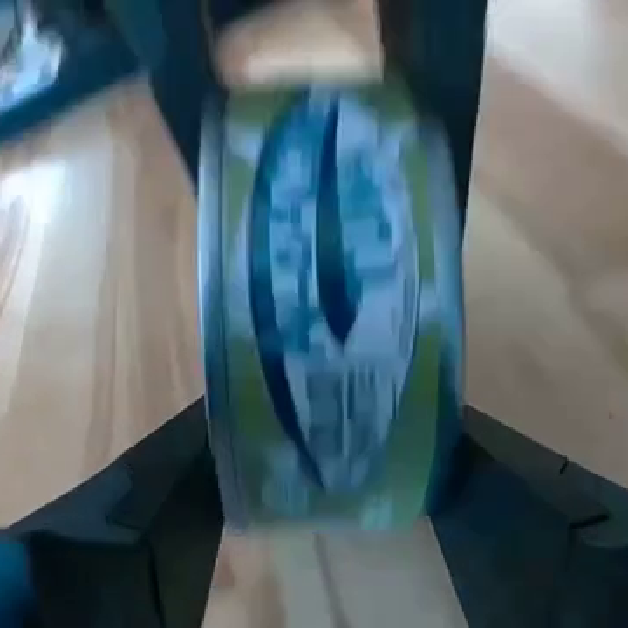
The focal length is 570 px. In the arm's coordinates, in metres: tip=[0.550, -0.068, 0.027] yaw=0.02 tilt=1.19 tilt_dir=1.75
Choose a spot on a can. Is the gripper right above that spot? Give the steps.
Can: at (330, 210)
Going straight down, the gripper lands at: (330, 417)
Gap right in the image ≈ 0.016 m
Gap up in the image ≈ -0.004 m
Image right, in the arm's axes = (cos(yaw), sin(yaw)) = (cos(0.02), sin(0.02)) = (1.000, 0.020)
Image up, in the arm's axes = (-sin(yaw), cos(yaw)) = (-0.020, 1.000)
Move = gap right × image right + gap up × image up = 0.016 × (1.000, 0.020) + (-0.004) × (-0.020, 1.000) = (0.016, -0.004) m
Goal = tip + move = (0.550, -0.068) + (0.016, -0.004) = (0.566, -0.072) m
Distance to move = √(0.016² + (-0.004)²) = 0.016 m
Lined up (within 0.02 m)? 0.016 < 0.02, so yes
